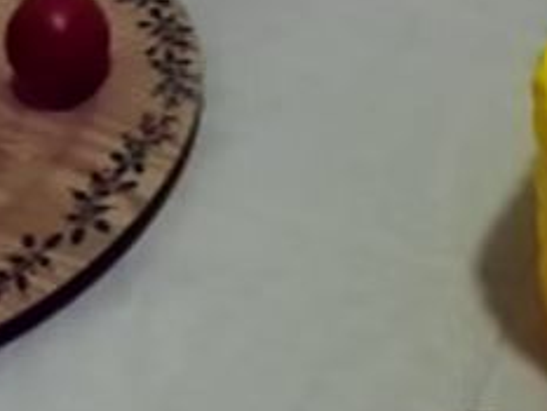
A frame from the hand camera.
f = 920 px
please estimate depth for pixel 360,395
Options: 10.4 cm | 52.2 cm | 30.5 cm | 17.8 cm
30.5 cm

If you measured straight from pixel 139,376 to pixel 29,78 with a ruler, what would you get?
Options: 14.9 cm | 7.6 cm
14.9 cm

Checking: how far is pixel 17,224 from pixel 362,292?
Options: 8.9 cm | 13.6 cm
13.6 cm

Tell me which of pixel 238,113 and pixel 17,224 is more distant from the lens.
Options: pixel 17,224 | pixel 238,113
pixel 238,113

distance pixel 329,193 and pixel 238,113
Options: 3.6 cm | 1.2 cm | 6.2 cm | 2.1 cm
6.2 cm

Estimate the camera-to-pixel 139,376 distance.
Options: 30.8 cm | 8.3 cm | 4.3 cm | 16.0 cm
30.8 cm

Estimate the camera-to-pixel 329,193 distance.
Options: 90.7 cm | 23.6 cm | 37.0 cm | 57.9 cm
37.0 cm

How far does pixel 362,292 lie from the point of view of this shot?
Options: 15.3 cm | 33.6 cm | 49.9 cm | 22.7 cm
33.6 cm

